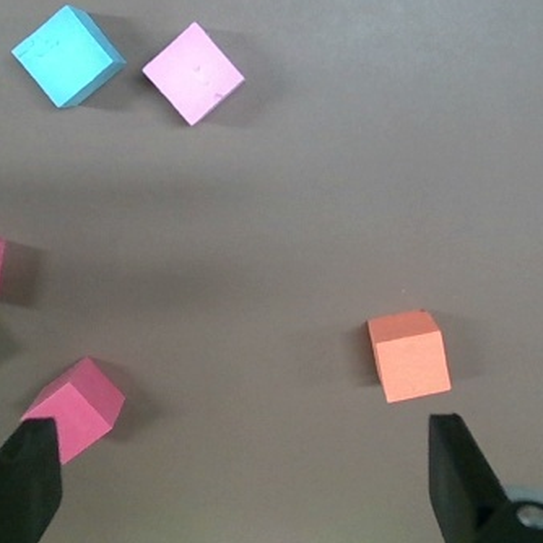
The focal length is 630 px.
If the blue cube at (67, 54) were moved to the other side of the pink block at (191, 70), which way would it travel in the picture, left or right?
right
If you cut the photo vertically between the pink block at (191, 70) and the blue cube at (67, 54), would the blue cube at (67, 54) be on the left-hand piece?
yes
